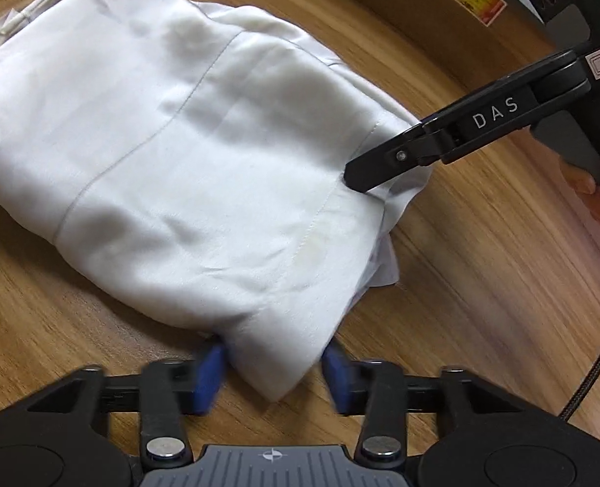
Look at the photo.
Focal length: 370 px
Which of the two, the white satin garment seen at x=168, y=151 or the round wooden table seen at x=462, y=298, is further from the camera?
round wooden table
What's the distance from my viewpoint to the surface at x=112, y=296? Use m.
0.132
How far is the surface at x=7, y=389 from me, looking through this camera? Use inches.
4.0
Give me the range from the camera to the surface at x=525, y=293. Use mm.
237
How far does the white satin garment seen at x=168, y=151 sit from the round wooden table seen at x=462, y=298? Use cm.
18.1
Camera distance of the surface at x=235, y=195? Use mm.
148
